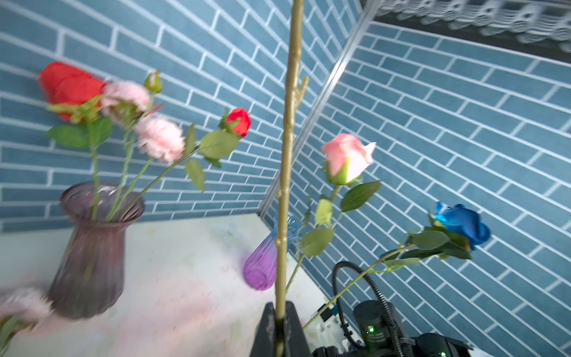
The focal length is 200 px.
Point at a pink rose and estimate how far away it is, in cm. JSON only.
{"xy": [349, 156], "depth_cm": 22.7}
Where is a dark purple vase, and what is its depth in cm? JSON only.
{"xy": [86, 289], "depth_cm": 32.8}
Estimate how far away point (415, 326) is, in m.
0.622
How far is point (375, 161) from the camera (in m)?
0.690
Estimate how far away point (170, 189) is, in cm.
61.3
